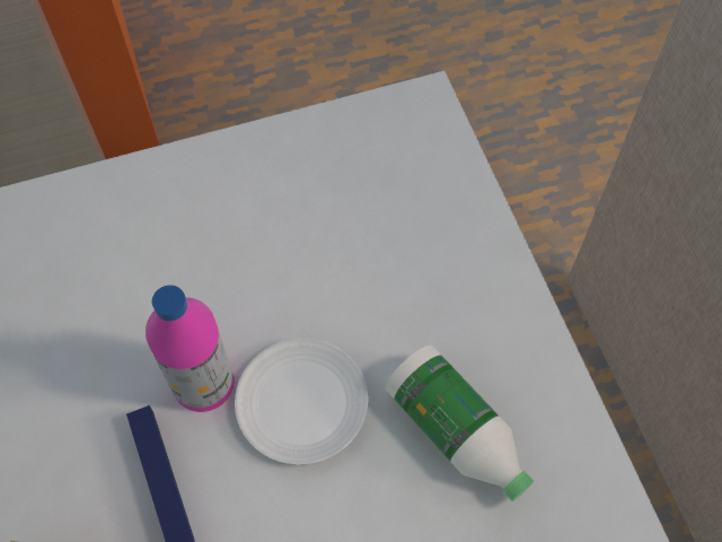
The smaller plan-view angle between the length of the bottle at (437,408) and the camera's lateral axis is 50 deg.
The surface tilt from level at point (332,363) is 22 deg.
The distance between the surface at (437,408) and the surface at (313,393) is 0.148 meters.
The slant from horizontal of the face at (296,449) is 22 deg.
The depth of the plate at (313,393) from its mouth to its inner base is 0.010 meters.
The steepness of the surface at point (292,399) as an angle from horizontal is 0 deg.
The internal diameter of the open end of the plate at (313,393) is 0.138 meters.
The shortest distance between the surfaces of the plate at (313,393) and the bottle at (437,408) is 0.022 meters.
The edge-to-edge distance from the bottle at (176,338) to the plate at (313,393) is 0.007 meters.
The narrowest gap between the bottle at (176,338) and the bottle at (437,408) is 0.165 meters.
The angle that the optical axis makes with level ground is 62 deg.
